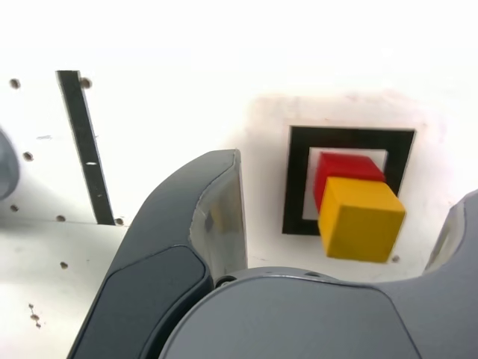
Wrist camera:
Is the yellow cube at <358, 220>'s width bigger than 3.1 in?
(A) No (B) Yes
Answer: (A) No
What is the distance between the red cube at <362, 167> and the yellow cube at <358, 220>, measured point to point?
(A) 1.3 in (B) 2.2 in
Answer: (B) 2.2 in
